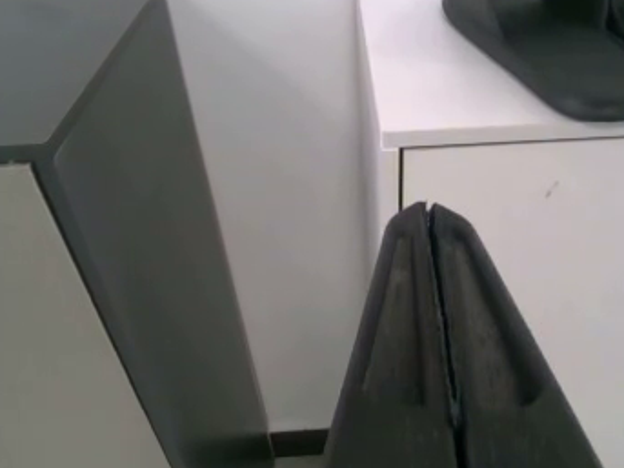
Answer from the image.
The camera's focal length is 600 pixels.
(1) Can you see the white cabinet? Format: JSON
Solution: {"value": true}
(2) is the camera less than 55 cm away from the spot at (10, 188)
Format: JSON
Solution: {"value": true}
